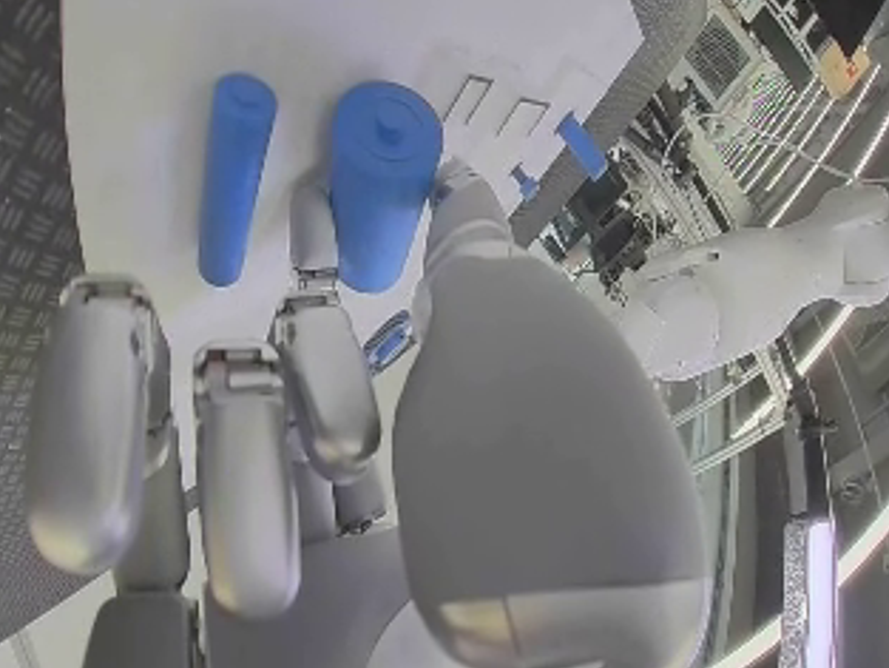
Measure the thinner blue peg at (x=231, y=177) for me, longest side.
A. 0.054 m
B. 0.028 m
A
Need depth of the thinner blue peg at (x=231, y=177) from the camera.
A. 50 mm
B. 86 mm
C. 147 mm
B
